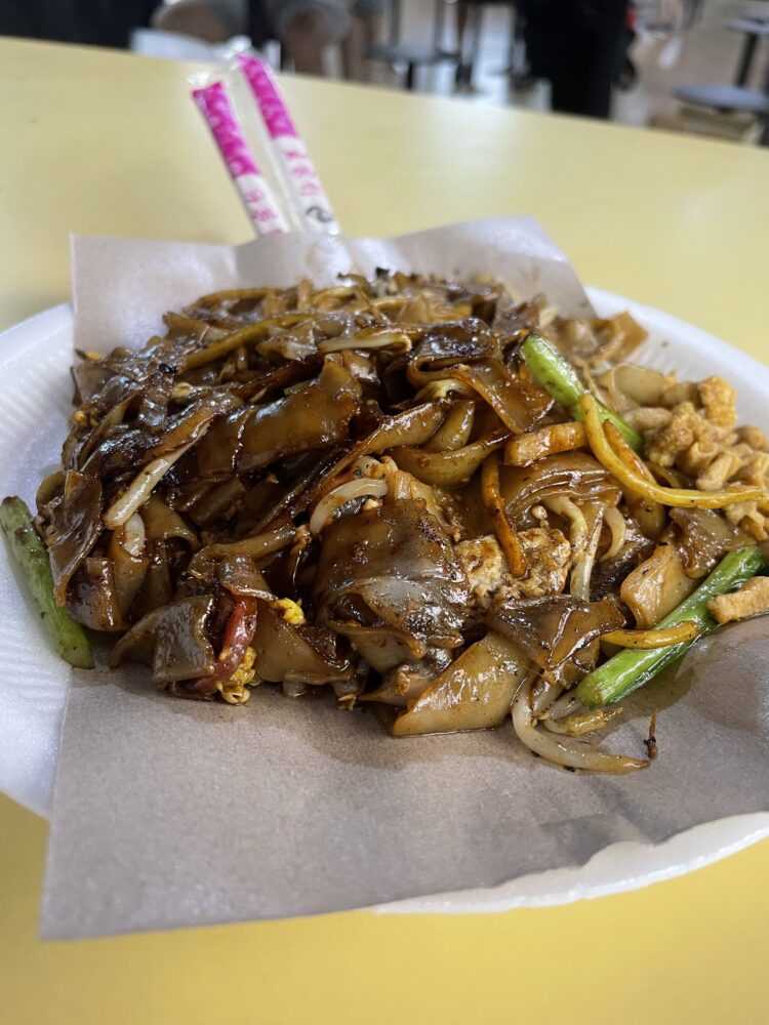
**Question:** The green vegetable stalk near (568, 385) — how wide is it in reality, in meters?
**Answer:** 0.010 metres

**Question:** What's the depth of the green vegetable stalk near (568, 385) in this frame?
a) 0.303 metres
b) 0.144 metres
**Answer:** a) 0.303 metres

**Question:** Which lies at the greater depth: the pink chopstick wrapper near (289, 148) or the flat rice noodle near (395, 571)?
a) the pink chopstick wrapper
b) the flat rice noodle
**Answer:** a) the pink chopstick wrapper

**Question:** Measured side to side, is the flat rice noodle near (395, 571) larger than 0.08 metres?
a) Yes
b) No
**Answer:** b) No

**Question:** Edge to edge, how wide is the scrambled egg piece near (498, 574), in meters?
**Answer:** 0.017 metres

